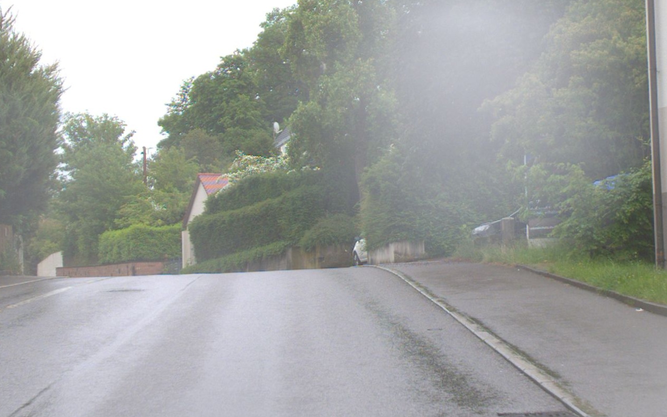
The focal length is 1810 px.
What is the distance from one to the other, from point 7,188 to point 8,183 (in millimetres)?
615

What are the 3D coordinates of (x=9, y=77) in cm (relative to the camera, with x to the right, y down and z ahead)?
(-735, -295, 4111)

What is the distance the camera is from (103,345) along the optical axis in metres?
19.2

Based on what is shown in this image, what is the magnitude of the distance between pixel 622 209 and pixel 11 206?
17320mm

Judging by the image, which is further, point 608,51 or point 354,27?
point 354,27

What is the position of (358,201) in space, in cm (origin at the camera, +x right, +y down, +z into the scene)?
(102, -29, 7549)

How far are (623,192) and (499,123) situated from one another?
1004 cm

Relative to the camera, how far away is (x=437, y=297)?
26.3m

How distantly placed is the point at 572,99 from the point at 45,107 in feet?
43.2

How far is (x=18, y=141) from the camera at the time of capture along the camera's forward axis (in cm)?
4006

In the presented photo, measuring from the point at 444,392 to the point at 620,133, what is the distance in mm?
21066

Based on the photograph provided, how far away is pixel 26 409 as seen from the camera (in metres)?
13.3

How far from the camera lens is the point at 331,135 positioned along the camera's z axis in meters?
75.0

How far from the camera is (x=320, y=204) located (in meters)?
74.7

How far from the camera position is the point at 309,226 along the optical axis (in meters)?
75.6

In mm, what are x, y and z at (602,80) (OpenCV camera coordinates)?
(5178, -2444, 34868)

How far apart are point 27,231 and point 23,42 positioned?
322 inches

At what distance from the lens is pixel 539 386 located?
1418 cm

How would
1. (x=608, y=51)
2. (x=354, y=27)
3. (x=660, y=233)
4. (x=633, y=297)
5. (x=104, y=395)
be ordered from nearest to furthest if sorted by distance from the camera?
(x=104, y=395) < (x=633, y=297) < (x=660, y=233) < (x=608, y=51) < (x=354, y=27)

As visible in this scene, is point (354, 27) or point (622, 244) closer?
point (622, 244)

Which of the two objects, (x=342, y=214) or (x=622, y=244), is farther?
(x=342, y=214)

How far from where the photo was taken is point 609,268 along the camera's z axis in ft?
94.4

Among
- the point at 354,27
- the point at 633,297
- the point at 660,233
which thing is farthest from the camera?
the point at 354,27
